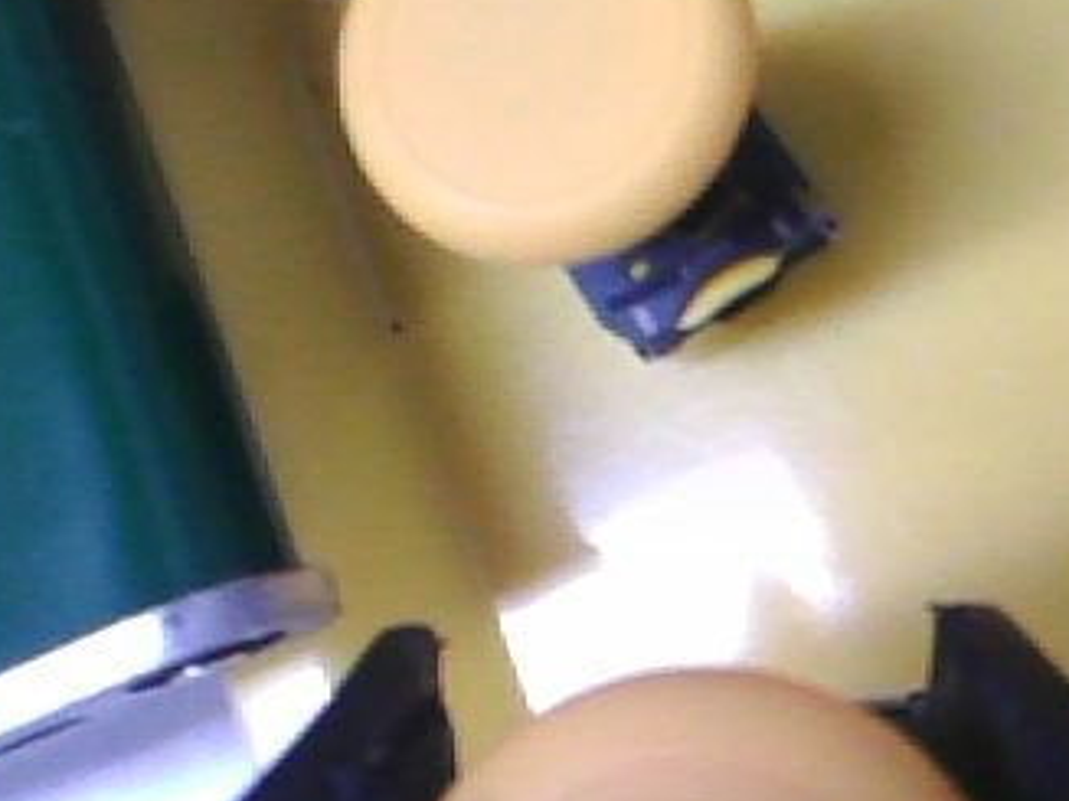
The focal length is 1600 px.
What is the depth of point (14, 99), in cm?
16.5
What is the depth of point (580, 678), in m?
0.213
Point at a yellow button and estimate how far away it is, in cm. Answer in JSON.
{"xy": [544, 40], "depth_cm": 14.8}
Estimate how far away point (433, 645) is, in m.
0.111
